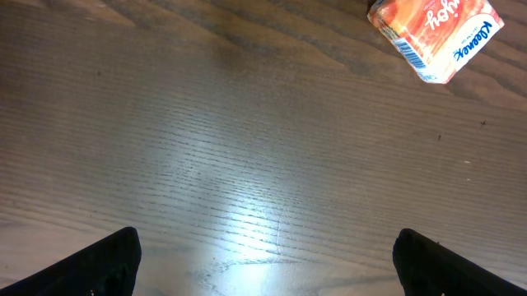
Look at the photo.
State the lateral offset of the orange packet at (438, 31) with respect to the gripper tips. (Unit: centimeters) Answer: 11.6 centimeters to the right
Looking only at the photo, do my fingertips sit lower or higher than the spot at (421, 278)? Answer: higher
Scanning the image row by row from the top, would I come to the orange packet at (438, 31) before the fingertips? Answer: yes
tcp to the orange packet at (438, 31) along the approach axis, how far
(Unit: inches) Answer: 4.8 inches
